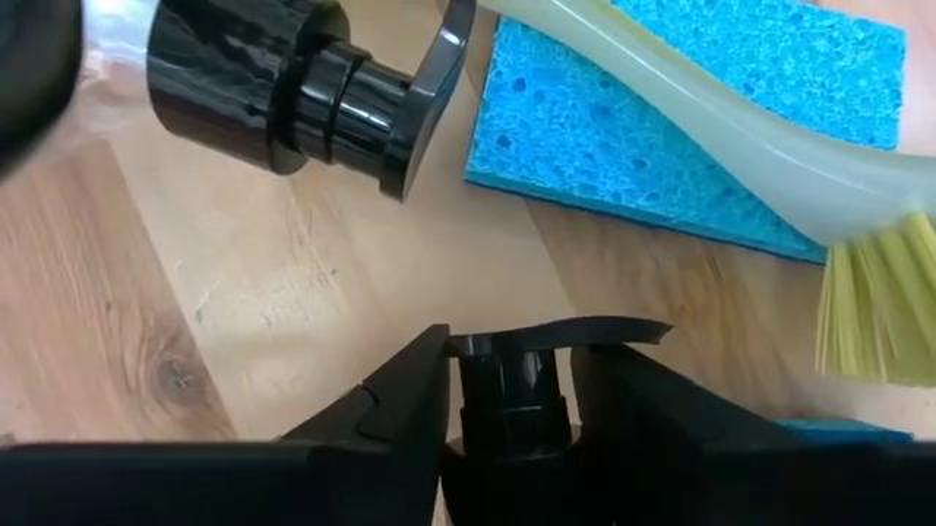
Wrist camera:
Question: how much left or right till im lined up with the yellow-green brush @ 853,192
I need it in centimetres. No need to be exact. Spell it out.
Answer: Right: seven centimetres

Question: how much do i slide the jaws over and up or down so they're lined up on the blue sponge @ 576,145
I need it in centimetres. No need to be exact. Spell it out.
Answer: Right: one centimetre, up: four centimetres

